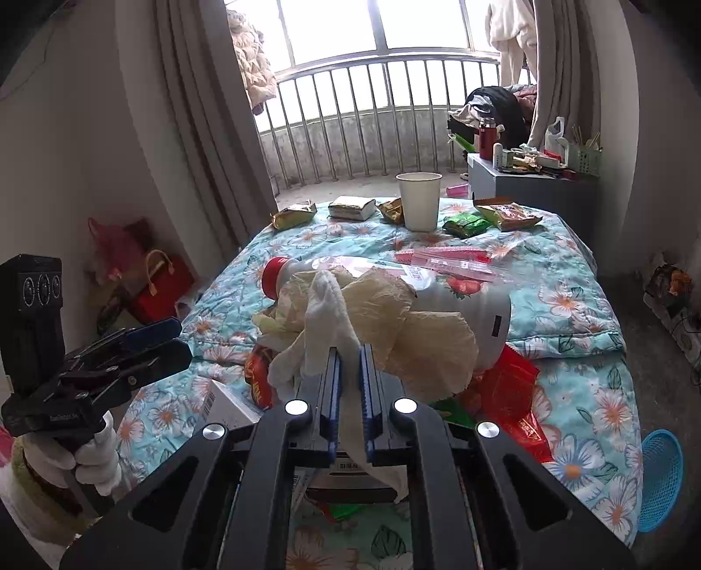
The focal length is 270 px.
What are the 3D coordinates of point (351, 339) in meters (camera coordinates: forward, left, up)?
(0.116, -0.002, -0.021)

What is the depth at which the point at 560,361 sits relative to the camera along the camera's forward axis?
0.199 m

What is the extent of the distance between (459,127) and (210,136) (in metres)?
1.420

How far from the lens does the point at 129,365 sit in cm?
10.9

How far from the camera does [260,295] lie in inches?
14.18

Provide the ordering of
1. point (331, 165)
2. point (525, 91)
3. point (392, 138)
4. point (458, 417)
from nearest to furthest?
point (458, 417)
point (525, 91)
point (392, 138)
point (331, 165)

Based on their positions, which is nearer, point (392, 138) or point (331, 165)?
point (392, 138)

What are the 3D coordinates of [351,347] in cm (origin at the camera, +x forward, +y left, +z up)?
(11.5, -0.2, -2.5)

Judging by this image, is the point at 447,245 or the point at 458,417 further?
the point at 447,245

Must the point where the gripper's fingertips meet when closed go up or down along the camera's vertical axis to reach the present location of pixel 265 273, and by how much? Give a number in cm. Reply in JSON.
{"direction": "up", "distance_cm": 5.1}

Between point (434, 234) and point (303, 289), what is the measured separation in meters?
0.270

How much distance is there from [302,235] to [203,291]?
0.996 m

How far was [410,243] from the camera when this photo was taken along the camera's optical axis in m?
0.384

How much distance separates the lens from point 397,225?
43.0 cm

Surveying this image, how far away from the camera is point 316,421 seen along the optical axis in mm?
74

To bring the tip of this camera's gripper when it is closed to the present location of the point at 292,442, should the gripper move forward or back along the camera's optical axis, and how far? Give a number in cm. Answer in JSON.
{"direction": "back", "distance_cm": 6.4}

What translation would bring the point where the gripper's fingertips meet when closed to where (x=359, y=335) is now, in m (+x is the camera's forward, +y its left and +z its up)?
(0.028, -0.006, 0.010)

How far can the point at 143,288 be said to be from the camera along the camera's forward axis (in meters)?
1.004

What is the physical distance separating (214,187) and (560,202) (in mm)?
1663

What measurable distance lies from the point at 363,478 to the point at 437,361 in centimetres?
8.3

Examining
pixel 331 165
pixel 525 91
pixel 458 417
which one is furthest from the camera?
pixel 331 165

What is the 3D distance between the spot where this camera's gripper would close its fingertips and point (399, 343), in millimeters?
43

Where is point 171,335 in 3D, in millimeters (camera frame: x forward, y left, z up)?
(196, 152, -39)

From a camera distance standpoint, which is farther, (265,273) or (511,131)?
(511,131)

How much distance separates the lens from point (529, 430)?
0.155 meters

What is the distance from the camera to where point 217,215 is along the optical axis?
133.3cm

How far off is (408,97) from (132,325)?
2.408m
